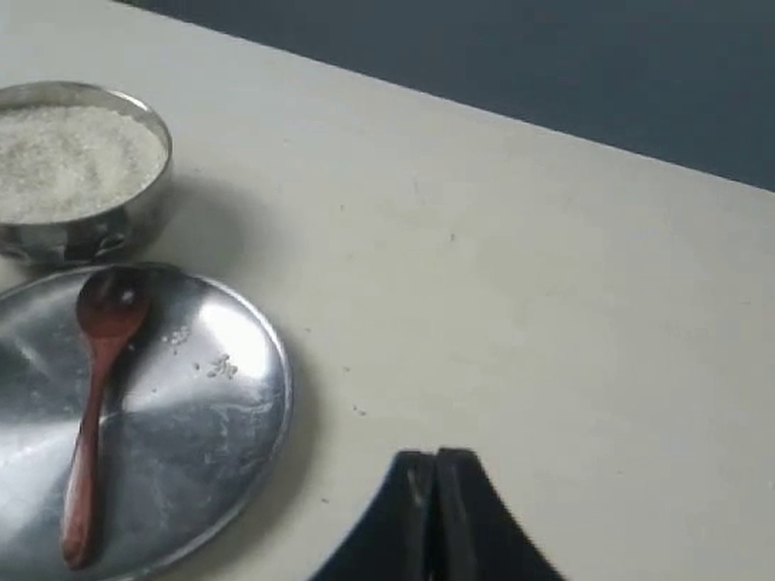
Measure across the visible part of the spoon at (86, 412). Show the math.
Real span ~ 15.6 cm
Edges: (61, 521), (121, 267)
Apparent span = sqrt((121 - 61)**2 + (521 - 267)**2) = 261 px
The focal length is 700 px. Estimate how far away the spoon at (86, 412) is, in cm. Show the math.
Depth = focal length * real span / apparent span = 700 * 15.6 / 261 = 41.8 cm
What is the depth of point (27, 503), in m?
0.36
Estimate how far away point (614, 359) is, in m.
0.48
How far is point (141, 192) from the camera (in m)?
0.42
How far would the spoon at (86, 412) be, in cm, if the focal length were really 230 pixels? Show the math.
Depth = focal length * real span / apparent span = 230 * 15.6 / 261 = 13.7 cm
